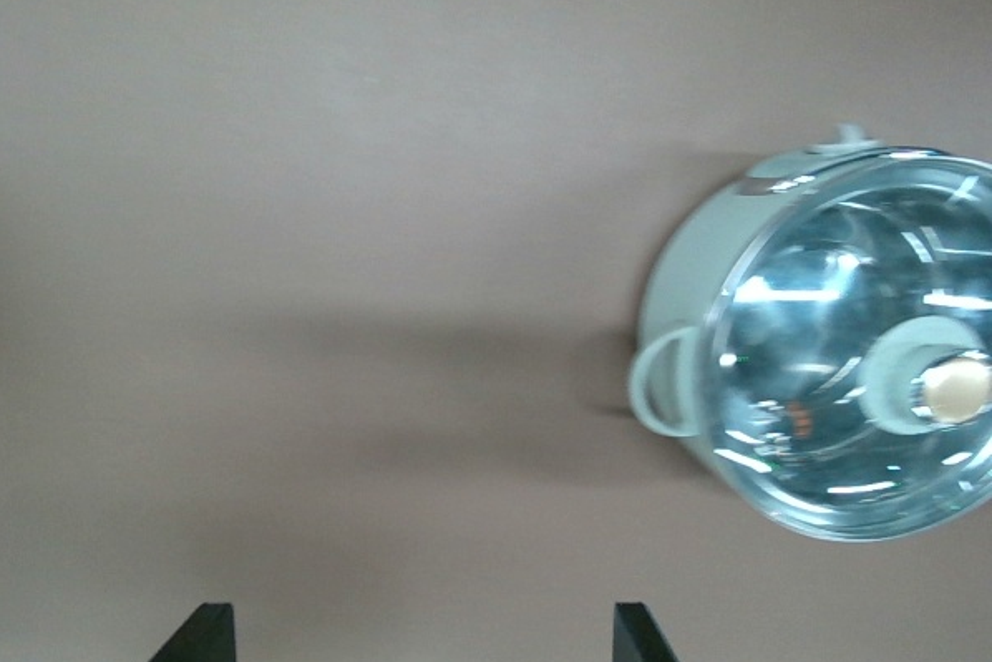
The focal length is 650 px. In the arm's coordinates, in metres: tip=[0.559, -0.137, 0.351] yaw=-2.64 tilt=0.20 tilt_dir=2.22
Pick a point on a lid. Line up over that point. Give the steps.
Lid: pixel (901, 457)
Where the gripper would land: (438, 323)
Gap right in the image ≈ 0.307 m
Gap up in the image ≈ -0.073 m
Image right, in the arm's axes = (cos(yaw), sin(yaw)) = (cos(-2.64), sin(-2.64)) = (-0.877, -0.481)
Image up, in the arm's axes = (-sin(yaw), cos(yaw)) = (0.481, -0.877)
Move = gap right × image right + gap up × image up = 0.307 × (-0.877, -0.481) + (-0.073) × (0.481, -0.877) = (-0.304, -0.084) m
New position = tip + move = (0.559, -0.137) + (-0.304, -0.084) = (0.255, -0.221) m
Distance to move = √((-0.304)² + (-0.084)²) = 0.315 m
Already lined up (within 0.02 m)? 0.315 ≥ 0.02, so no
